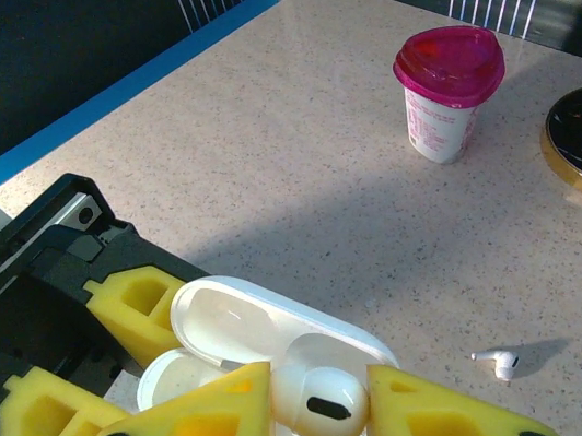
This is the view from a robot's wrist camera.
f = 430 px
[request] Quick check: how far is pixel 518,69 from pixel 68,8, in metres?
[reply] ~0.581 metres
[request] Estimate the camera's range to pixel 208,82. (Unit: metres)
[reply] ~0.611 metres
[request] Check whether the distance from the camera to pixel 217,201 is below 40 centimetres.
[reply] no
